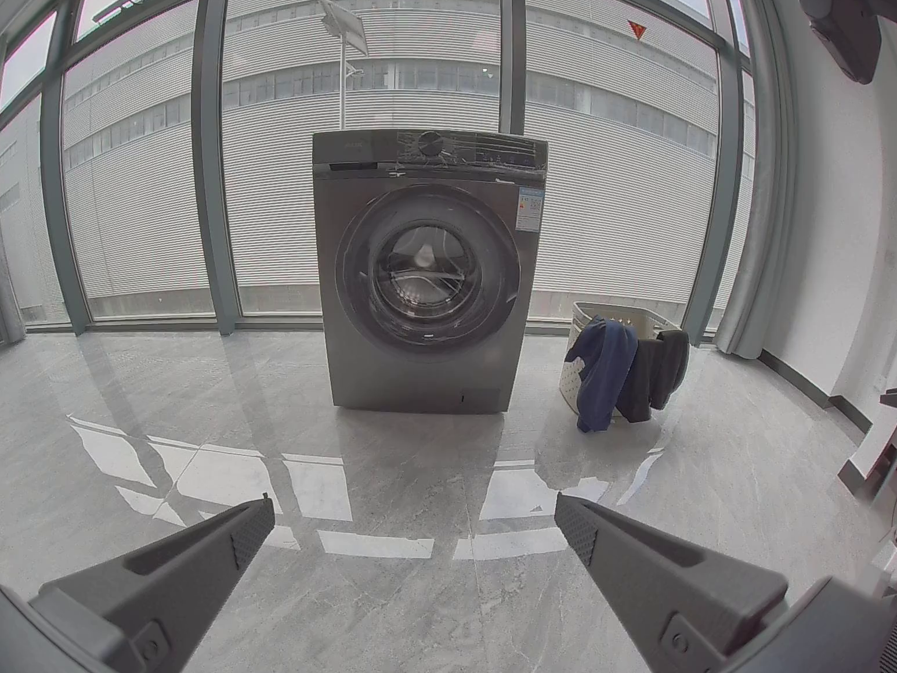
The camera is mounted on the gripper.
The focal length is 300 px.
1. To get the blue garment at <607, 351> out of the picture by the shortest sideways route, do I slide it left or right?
right
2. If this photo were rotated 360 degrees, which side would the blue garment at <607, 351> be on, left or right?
right
